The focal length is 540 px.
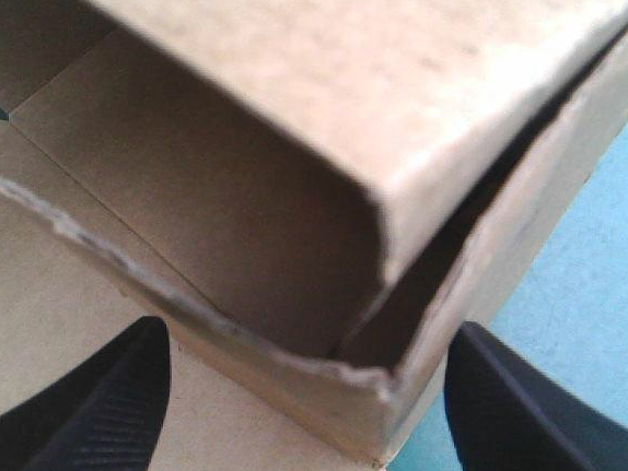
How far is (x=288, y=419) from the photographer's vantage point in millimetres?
224

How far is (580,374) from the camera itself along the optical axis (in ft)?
0.750

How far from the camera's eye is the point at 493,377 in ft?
0.319

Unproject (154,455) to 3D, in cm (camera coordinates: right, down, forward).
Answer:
(-6.5, 8.9, 22.3)

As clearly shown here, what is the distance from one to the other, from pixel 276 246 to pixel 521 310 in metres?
0.111

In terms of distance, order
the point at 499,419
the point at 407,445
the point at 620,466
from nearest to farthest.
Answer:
the point at 620,466
the point at 499,419
the point at 407,445

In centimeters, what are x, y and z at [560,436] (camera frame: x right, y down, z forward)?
(3.4, 2.8, 7.8)

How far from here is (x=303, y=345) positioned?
23.2 centimetres

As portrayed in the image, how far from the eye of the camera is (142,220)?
0.261 metres

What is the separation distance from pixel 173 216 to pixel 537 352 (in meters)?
0.174

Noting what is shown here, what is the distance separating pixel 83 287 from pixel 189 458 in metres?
0.095

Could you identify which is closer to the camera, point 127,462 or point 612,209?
point 127,462

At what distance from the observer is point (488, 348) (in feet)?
0.347

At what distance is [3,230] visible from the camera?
27.3cm

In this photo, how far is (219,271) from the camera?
24.8 centimetres

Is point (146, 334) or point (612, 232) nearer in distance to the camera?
point (146, 334)

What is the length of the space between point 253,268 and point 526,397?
17.0 cm

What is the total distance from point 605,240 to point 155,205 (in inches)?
8.26

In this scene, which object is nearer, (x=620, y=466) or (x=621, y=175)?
(x=620, y=466)

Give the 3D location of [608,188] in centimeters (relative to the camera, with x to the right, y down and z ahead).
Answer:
(13.8, -2.2, 25.9)

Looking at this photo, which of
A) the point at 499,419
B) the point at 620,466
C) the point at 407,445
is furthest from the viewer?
the point at 407,445

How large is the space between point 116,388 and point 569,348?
0.200 meters

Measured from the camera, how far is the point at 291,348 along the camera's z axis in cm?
23.3
